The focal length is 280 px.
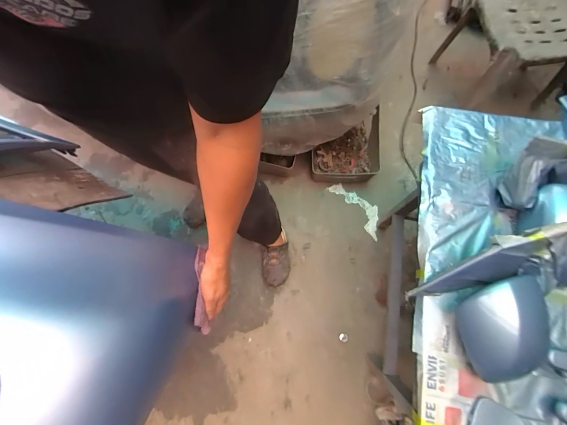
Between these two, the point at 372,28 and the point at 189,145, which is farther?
the point at 372,28

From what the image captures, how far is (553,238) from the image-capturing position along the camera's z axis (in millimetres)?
434

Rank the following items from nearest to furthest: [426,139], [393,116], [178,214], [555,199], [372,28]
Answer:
1. [555,199]
2. [426,139]
3. [372,28]
4. [178,214]
5. [393,116]

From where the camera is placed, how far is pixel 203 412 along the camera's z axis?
0.996 metres

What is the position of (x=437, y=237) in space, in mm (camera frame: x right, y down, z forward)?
(312, 51, 570)

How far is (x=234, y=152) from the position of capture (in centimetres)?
34.2

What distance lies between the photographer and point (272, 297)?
1.121 m

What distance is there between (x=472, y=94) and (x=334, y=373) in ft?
4.171

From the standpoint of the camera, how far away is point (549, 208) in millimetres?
509

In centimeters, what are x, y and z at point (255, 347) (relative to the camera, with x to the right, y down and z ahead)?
(-10.8, 51.2, 106.0)

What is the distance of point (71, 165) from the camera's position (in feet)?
1.890

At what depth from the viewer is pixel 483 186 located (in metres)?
0.594

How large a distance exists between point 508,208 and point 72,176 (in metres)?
0.867

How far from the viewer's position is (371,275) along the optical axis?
3.686 ft

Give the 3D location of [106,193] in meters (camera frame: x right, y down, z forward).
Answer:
(-0.340, -0.036, 0.540)

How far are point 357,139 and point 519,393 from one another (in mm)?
1032

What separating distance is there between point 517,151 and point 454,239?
24.9cm

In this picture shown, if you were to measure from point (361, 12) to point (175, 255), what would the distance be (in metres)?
0.728

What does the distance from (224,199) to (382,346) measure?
916 millimetres

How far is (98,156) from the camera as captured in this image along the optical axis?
124.5 cm

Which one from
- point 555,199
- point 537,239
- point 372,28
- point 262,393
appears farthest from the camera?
point 262,393

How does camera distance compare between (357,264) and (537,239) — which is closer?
(537,239)

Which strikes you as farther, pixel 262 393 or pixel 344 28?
pixel 262 393
